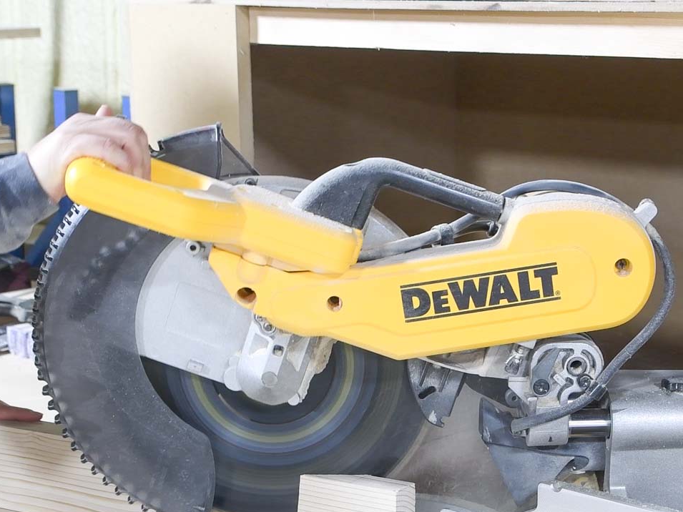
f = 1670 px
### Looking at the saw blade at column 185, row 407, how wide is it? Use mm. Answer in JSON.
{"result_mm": 307}

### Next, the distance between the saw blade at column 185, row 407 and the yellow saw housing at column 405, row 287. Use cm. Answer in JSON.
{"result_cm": 23.9}

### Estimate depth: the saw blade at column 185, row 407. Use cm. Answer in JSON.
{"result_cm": 138.5}

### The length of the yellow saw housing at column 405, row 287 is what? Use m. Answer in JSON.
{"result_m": 0.430}

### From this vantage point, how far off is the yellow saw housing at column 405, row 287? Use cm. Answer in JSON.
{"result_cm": 124.1}

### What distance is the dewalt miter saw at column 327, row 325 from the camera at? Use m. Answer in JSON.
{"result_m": 1.256}

